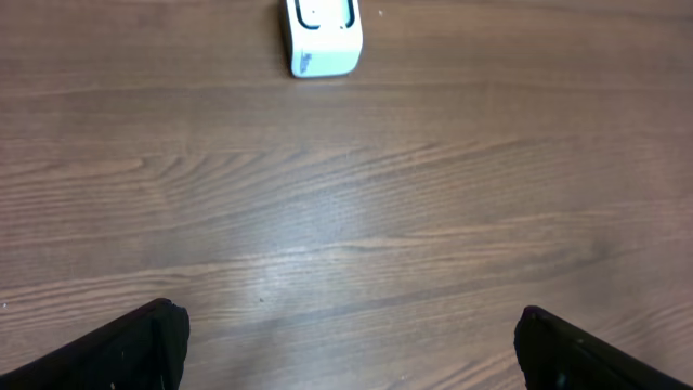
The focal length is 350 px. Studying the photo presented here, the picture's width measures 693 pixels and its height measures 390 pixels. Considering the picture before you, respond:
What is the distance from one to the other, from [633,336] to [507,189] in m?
0.276

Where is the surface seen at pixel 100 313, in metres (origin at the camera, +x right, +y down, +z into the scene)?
(-0.240, 0.114, 0.337)

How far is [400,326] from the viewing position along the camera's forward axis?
41.1cm

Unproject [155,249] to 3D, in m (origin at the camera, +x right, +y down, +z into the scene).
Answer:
(-0.201, 0.056, 0.364)

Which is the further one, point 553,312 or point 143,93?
point 553,312

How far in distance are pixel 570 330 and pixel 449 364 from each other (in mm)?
386

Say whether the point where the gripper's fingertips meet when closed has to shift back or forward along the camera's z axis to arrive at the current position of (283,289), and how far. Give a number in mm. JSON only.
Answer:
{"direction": "forward", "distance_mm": 293}

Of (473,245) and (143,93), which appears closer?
(143,93)

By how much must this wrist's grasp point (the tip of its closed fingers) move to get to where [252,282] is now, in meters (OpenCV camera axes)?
(-0.102, 0.060, 0.286)

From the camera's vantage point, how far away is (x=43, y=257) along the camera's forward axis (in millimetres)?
337

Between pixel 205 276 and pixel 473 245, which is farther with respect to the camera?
pixel 473 245

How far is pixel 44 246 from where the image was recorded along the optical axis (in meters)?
0.339

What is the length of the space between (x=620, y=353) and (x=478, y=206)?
1.430ft

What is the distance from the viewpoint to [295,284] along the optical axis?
39.2 cm

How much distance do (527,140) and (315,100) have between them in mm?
332

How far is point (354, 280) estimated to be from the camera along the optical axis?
0.412 m

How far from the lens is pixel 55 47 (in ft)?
1.283

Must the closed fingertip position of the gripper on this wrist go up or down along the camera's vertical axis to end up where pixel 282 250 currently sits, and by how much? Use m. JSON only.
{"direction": "down", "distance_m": 0.028}

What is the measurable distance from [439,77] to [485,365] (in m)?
0.398

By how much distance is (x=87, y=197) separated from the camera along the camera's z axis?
36.0 cm

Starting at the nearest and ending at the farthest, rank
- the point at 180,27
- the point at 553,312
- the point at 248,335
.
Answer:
the point at 248,335, the point at 180,27, the point at 553,312

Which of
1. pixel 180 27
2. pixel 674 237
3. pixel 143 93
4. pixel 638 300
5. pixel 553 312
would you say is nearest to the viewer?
pixel 143 93

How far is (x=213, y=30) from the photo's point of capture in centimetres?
44.8

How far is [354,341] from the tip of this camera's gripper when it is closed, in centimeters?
32.5

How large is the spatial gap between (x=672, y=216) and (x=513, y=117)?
1.073ft

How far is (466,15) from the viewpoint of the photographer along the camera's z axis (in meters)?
0.576

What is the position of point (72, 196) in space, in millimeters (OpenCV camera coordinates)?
(-283, 1, 357)
